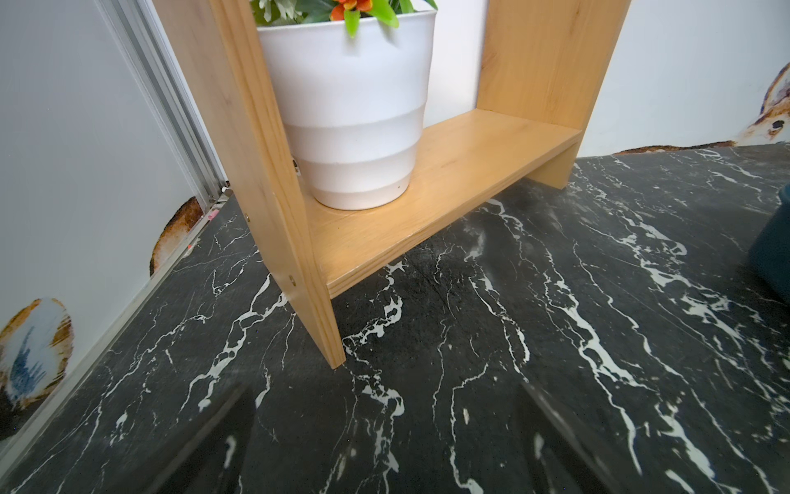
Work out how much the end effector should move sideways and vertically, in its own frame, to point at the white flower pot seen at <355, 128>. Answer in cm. 1.9 cm left; 6.9 cm up
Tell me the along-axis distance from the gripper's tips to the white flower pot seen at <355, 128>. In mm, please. 121 mm
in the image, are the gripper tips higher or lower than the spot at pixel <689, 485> higher
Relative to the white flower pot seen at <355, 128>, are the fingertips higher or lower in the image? lower
